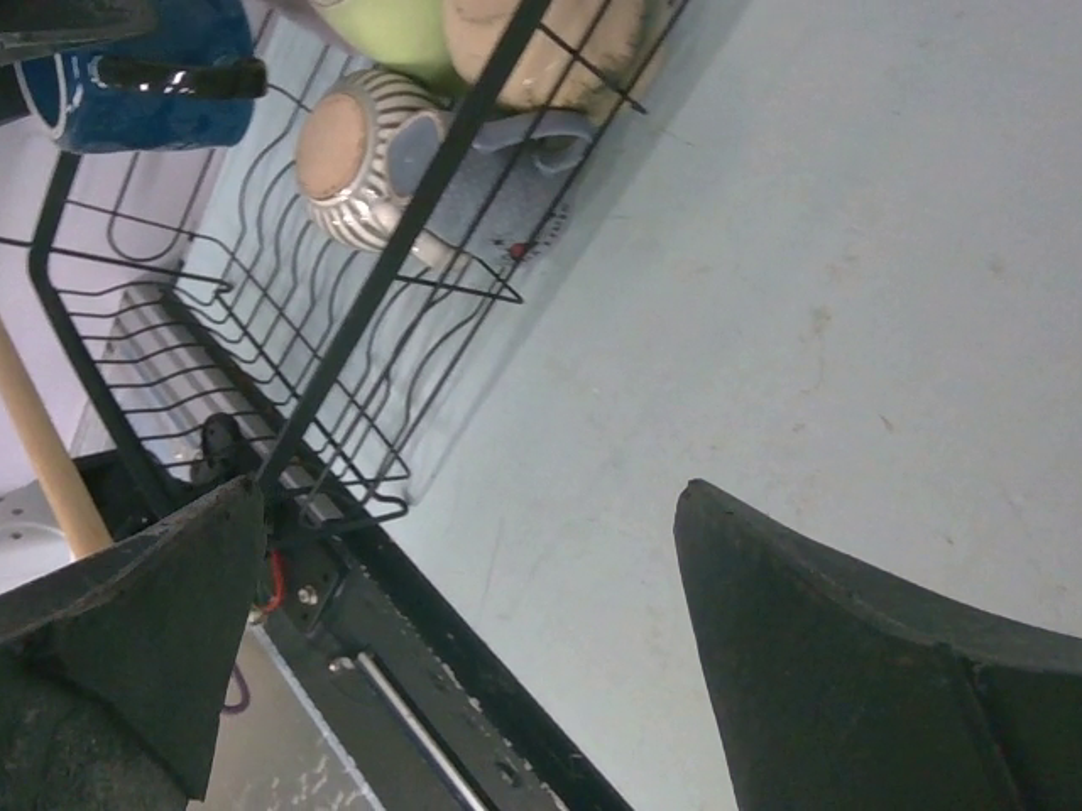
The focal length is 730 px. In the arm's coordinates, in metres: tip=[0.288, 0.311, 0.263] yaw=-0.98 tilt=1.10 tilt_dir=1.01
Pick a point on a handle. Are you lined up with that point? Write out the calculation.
Handle: at (234, 80)
Where the gripper would land if it went straight down: (795, 464)
Error right in the picture ≈ -0.185 m
Error up in the picture ≈ 0.170 m
Picture right, in the arm's axes = (cos(yaw), sin(yaw)) = (cos(-0.98), sin(-0.98)) = (0.557, -0.830)
Picture up, in the arm's axes = (-sin(yaw), cos(yaw)) = (0.830, 0.557)
Move = error right · picture right + error up · picture up = -0.185 · (0.557, -0.830) + 0.170 · (0.830, 0.557) = (0.038, 0.248) m
New position = tip + move = (0.288, 0.311) + (0.038, 0.248) = (0.326, 0.559) m
Length of the move = √(0.038² + 0.248²) = 0.251 m
Lined up (within 0.02 m)? 0.251 ≥ 0.02, so no
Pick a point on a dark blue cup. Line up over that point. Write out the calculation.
Dark blue cup: at (154, 92)
Where the gripper would land if it went straight down: (795, 464)
Error right in the picture ≈ -0.208 m
Error up in the picture ≈ 0.162 m
Picture right, in the arm's axes = (cos(yaw), sin(yaw)) = (cos(-0.98), sin(-0.98)) = (0.557, -0.830)
Picture up, in the arm's axes = (-sin(yaw), cos(yaw)) = (0.830, 0.557)
Move = error right · picture right + error up · picture up = -0.208 · (0.557, -0.830) + 0.162 · (0.830, 0.557) = (0.019, 0.263) m
New position = tip + move = (0.288, 0.311) + (0.019, 0.263) = (0.307, 0.574) m
Length of the move = √(0.019² + 0.263²) = 0.264 m
Lined up to begin with (within 0.02 m)? 0.264 ≥ 0.02, so no
